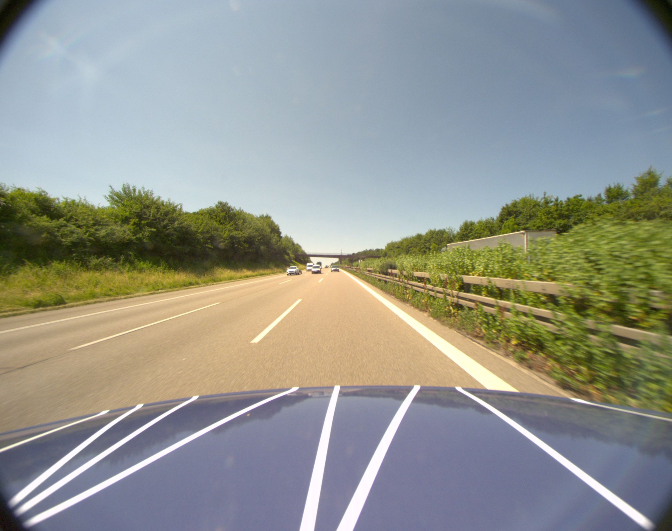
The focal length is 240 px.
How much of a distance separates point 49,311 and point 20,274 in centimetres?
625

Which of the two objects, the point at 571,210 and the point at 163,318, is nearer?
the point at 163,318

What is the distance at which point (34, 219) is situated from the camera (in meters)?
15.9

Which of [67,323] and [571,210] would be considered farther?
[571,210]

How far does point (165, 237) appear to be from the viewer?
88.7 feet

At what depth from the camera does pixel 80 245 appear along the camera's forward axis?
18.5 metres

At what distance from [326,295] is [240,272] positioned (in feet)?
103

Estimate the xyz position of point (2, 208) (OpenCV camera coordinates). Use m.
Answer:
(-20.40, -3.64, 14.37)

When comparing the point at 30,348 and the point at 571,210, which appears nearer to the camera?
the point at 30,348

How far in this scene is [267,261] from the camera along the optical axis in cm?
6821

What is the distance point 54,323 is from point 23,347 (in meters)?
3.53

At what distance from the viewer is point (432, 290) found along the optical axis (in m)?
7.96

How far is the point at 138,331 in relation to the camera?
6711mm

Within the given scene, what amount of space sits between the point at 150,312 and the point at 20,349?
4189mm

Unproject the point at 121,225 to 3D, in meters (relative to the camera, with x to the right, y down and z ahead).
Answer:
(-21.71, -4.32, 23.74)

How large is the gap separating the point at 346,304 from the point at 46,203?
25.4 metres

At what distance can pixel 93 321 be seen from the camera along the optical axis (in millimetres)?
8462

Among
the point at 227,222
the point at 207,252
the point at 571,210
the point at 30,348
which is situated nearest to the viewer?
the point at 30,348

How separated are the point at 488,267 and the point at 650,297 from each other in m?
3.76

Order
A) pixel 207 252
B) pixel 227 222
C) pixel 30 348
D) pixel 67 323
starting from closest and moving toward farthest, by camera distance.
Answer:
pixel 30 348
pixel 67 323
pixel 207 252
pixel 227 222

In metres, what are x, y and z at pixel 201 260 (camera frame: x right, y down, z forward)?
(-20.27, -1.11, 35.32)

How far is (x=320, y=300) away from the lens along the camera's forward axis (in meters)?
11.2

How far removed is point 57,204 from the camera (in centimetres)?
1911
